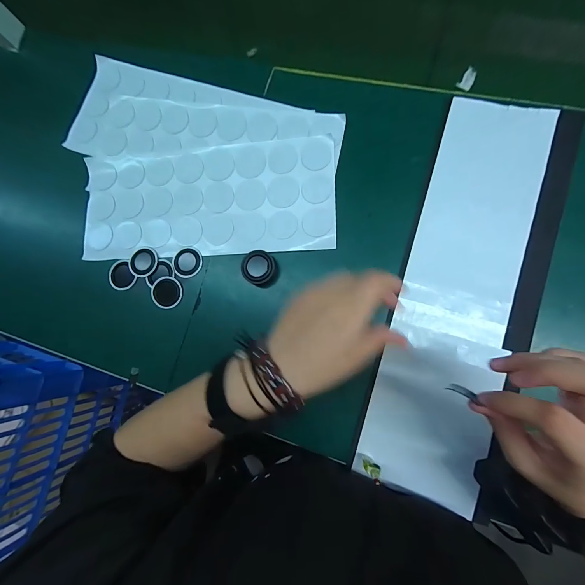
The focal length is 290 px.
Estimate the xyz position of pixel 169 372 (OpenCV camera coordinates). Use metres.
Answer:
(-0.146, 0.094, 0.346)

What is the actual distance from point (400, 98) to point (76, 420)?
69.6cm

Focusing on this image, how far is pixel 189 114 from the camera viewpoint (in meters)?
0.384

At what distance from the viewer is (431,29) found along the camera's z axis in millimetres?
360

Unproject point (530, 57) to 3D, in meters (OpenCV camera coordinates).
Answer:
(0.275, -0.272, 0.337)

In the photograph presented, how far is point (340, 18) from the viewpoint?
396mm

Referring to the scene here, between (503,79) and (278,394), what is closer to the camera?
(278,394)

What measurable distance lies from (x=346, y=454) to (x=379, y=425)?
5.0 centimetres

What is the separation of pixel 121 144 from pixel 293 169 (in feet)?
0.784

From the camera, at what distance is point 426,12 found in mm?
364

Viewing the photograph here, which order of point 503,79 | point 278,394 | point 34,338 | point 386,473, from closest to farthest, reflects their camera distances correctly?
point 278,394 → point 386,473 → point 503,79 → point 34,338

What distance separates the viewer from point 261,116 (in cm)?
36.9

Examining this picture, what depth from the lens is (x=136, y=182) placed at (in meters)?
0.381

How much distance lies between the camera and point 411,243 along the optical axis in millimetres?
326

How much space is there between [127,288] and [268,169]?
0.757ft

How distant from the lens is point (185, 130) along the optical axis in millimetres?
382

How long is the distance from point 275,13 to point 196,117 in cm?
19.5

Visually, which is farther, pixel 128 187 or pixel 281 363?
pixel 128 187

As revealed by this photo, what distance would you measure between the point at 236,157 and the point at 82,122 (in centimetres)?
22.6

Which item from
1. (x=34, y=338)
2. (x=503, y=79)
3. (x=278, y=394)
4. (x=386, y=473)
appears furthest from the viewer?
(x=34, y=338)

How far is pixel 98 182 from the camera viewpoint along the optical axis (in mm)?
385

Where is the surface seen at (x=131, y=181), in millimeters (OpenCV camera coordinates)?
(-211, -146, 381)

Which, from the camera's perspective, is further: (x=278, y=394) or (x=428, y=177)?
(x=428, y=177)
